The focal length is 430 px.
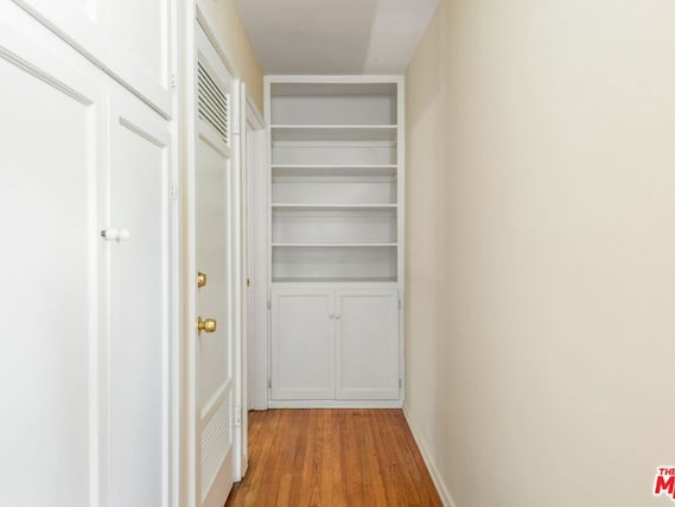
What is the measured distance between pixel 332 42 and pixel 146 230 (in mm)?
2117

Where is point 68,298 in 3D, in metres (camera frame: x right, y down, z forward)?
(-0.52, 0.09, 0.82)

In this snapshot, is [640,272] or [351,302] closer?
[640,272]

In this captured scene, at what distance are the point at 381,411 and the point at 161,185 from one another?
104 inches

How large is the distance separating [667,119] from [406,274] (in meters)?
2.62

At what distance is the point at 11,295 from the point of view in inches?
26.3

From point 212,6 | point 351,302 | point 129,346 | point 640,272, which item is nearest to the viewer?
point 640,272

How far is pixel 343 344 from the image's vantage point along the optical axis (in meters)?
3.41

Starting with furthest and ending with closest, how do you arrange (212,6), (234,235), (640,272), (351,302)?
1. (351,302)
2. (234,235)
3. (212,6)
4. (640,272)

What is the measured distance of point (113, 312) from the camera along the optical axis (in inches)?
39.1

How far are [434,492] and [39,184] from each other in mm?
2301

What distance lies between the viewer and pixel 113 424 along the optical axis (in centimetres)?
99

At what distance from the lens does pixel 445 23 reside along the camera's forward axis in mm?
2198

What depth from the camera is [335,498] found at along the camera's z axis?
2.20m

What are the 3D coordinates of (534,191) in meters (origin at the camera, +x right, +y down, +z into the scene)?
(0.56, -0.18, 1.23)

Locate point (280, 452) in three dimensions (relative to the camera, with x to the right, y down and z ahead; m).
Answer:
(-0.36, 1.25, 2.68)

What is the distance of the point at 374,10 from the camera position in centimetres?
240

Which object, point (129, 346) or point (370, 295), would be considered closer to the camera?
point (129, 346)

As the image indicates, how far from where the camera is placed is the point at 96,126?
91 cm

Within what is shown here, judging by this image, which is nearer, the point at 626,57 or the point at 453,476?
the point at 626,57

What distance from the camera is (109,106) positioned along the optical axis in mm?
972

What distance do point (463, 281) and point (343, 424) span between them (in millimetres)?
1714

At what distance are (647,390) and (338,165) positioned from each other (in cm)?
288
